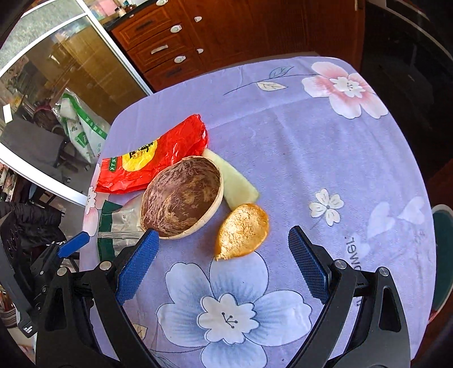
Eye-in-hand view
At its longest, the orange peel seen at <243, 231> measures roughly 6.5cm.
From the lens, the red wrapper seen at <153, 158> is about 25.1cm away.
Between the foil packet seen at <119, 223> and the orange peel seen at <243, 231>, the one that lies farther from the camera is the foil packet.
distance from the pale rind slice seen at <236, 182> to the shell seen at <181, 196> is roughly 7.2cm
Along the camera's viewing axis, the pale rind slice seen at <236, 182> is 19.1cm out.
